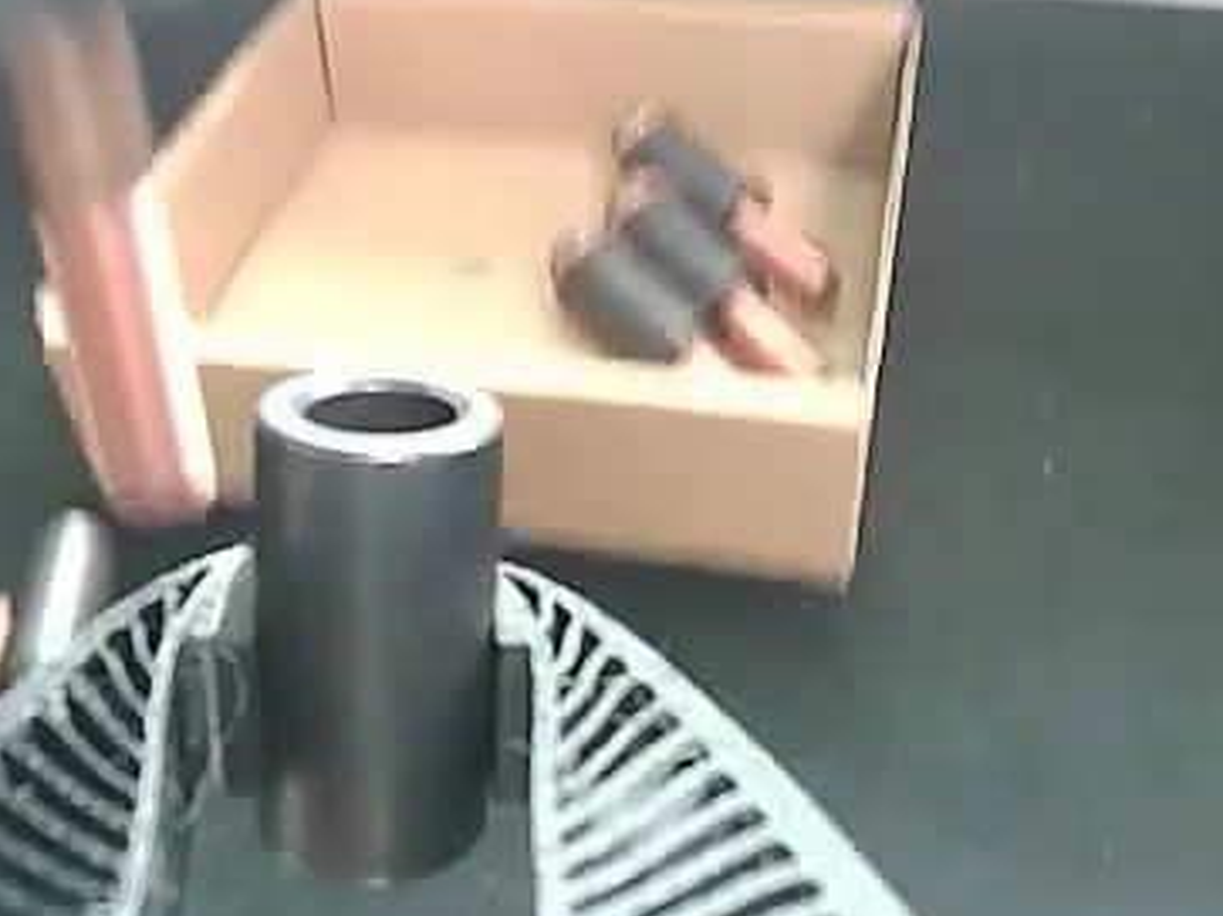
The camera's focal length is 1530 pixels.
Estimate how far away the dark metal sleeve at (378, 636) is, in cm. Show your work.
True size ≈ 4.0 cm
Edges: (378, 383), (378, 883)
Apparent size = 883 - 383 = 500 px
Distance = focal length · true size / apparent size = 1530 · 4.0 / 500 = 12.2 cm
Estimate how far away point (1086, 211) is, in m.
0.369
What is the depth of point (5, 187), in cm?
41.8
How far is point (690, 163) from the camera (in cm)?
36.3
